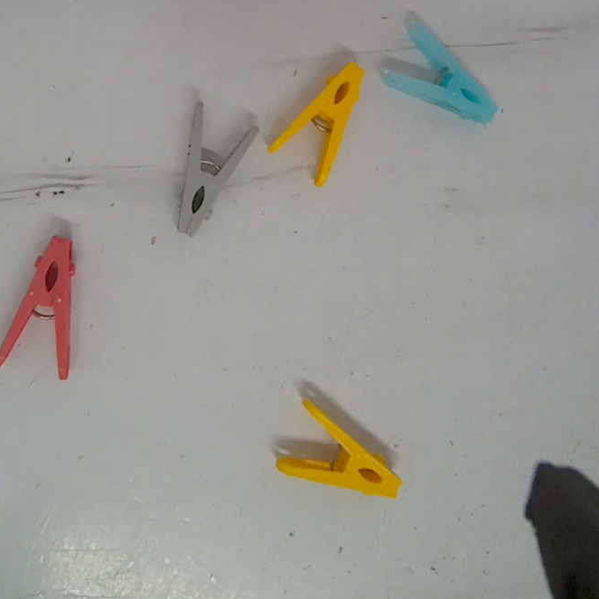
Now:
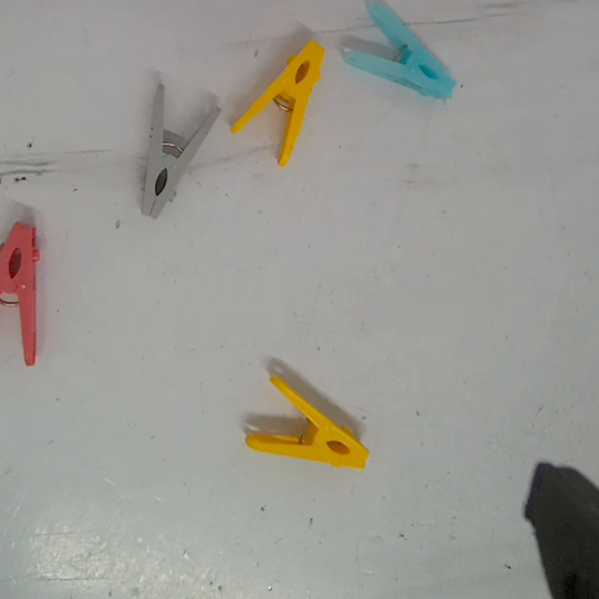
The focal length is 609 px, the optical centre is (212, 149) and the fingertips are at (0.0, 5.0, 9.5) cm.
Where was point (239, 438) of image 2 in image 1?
[269, 461]
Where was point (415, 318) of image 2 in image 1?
[451, 345]
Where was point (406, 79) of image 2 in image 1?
[446, 102]
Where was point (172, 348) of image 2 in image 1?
[204, 367]
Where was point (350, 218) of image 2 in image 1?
[386, 241]
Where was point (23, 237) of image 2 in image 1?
[60, 250]
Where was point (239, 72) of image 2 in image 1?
[278, 91]
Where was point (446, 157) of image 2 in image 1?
[486, 182]
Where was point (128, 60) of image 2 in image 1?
[167, 78]
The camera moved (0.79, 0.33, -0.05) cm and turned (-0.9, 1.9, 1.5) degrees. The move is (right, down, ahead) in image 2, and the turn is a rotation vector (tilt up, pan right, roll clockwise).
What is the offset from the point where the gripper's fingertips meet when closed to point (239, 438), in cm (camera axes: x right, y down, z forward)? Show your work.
Same point in image 1: (269, 461)
Lens distortion: small
Without the rotation = (269, 461) rotated by (0.9, -1.9, -1.5) degrees = (256, 447)
Disparity in x = 256 - 239 = 17 px
Pixels from centre = 256 - 212 = 44 px
Depth = (focal length * move right - pixels from centre * move ahead) / disparity = (609 * 0.79 - 44 * (-0.05)) / 17 = (481.11 - (-2.2)) / 17 = 483.31 / 17 = 28.4 cm
Right of the camera: about 1.2 cm
Down from the camera: about 12.6 cm
From the fingertips = (right, down, depth) - fingertips = (1.2, 12.6, 28.4) - (0.0, 5.0, 9.5) = (1.2, 7.6, 18.9) cm
If I closed now, would that point be between the fingertips? no
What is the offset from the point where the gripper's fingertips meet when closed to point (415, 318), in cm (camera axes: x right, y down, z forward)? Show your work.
Same point in image 1: (451, 345)
Lens distortion: small
Without the rotation = (451, 345) rotated by (0.9, -1.9, -1.5) degrees = (432, 326)
Disparity in x = 432 - 415 = 17 px
Pixels from centre = 432 - 212 = 220 px
Depth = (focal length * move right - pixels from centre * move ahead) / disparity = (609 * 0.79 - 220 * (-0.05)) / 17 = (481.11 - (-11)) / 17 = 492.11 / 17 = 28.9 cm
Right of the camera: about 9.6 cm
Down from the camera: about 7.5 cm
From the fingertips = (right, down, depth) - fingertips = (9.6, 7.5, 28.9) - (0.0, 5.0, 9.5) = (9.6, 2.5, 19.4) cm
If I closed now, would that point be between the fingertips? no
